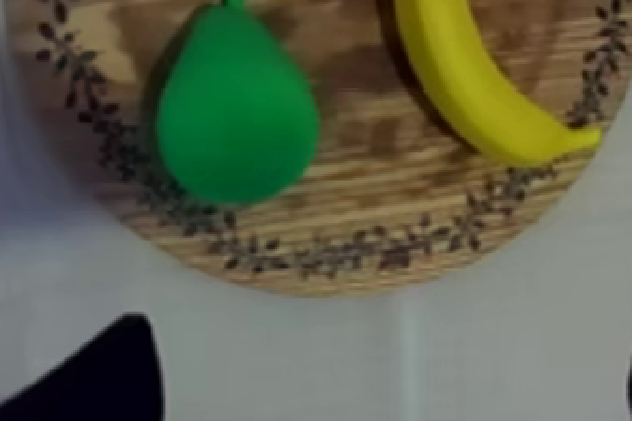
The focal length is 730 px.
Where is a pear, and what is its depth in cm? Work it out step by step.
Position in the image: (238, 113)
Edge pixels: (184, 47), (281, 189)
Apparent size = sqrt((281 - 184)^2 + (189 - 47)^2) = 172 px
Physical size ≈ 7.7 cm
Depth = focal length * physical size / apparent size = 730 * 7.7 / 172 = 32.7 cm
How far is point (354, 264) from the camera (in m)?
0.381
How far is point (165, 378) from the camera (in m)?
0.364
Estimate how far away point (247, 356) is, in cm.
37.6
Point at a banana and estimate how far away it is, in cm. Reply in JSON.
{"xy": [496, 116], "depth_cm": 35.6}
